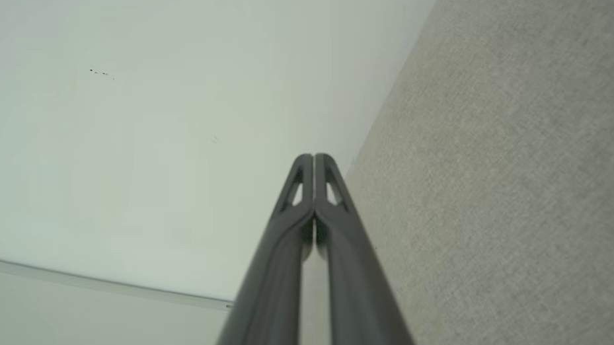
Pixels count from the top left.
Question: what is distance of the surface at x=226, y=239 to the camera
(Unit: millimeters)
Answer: I'd estimate 922 millimeters.

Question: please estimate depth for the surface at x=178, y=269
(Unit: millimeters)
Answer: Somewhere near 1001 millimeters.

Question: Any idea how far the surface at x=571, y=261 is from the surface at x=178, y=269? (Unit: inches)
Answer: 40.4 inches

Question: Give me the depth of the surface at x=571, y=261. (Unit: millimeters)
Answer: 148 millimeters from the camera.

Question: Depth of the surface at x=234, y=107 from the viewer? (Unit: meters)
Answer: 0.662 meters from the camera.

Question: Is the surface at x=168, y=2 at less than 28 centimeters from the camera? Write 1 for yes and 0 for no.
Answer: 0

